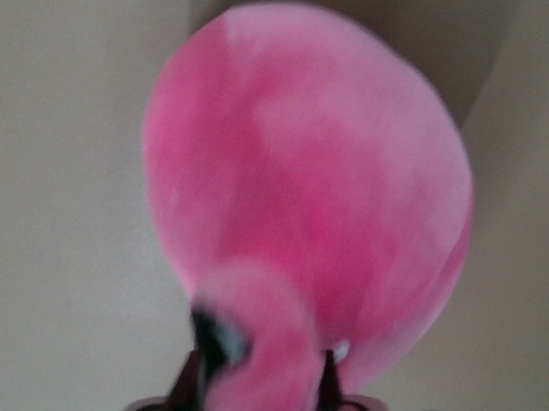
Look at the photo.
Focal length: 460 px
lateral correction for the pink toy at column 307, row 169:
right
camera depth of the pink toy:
0.161 m
